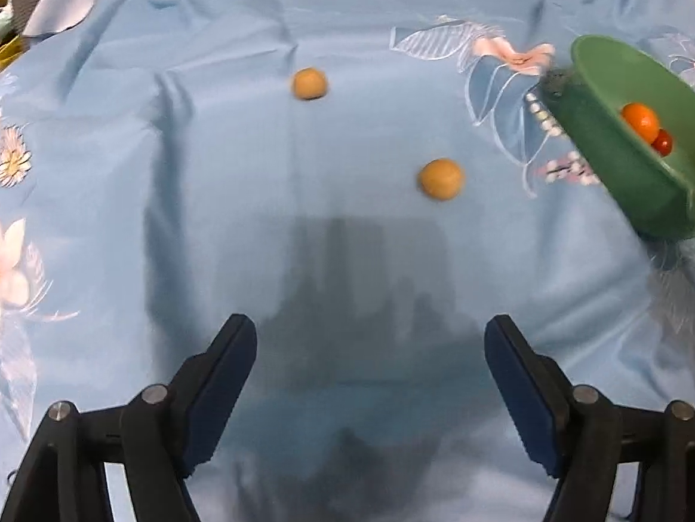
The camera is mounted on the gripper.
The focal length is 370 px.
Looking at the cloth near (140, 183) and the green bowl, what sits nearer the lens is the cloth.
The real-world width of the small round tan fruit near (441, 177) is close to 2.6 cm.
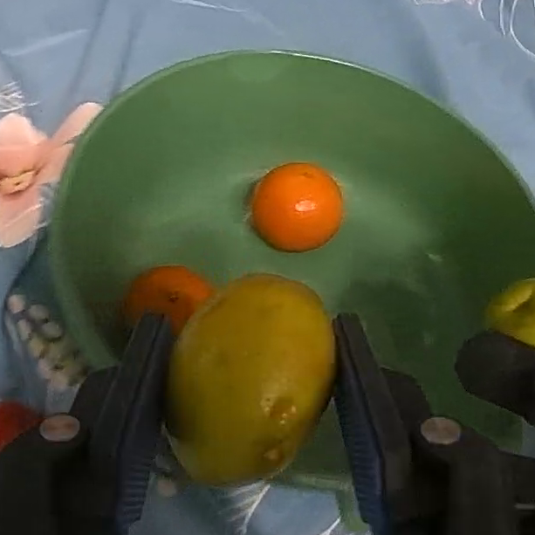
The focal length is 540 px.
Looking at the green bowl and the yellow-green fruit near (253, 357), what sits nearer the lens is the yellow-green fruit.
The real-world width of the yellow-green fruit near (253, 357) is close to 3.1 cm.
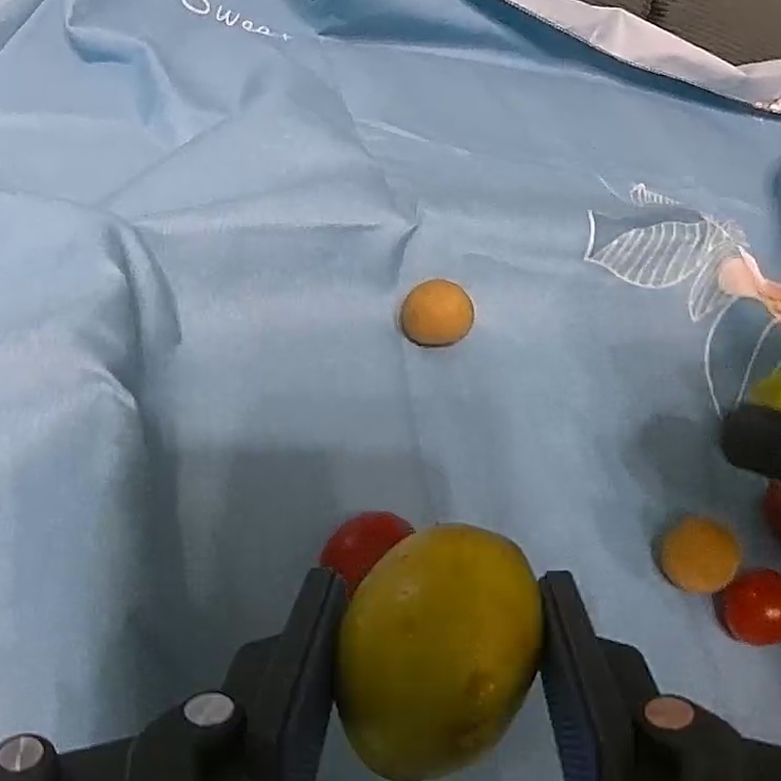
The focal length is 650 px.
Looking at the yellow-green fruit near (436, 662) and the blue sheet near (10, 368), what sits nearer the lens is the yellow-green fruit.
